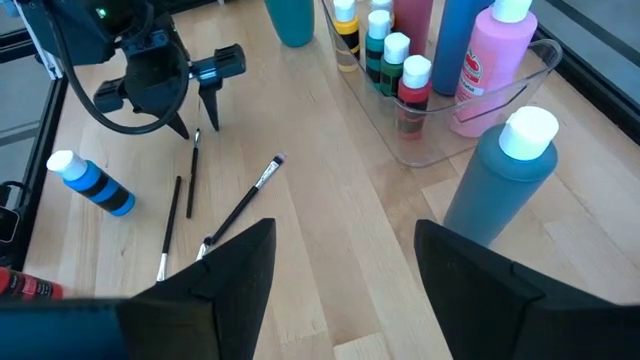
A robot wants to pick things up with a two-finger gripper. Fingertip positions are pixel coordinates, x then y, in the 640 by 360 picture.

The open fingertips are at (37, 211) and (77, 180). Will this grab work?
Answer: No

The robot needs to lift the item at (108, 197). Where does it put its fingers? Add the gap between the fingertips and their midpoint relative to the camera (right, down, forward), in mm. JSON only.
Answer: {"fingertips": [[61, 195], [103, 157]], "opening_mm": 55, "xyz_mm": [-254, -2, 348]}

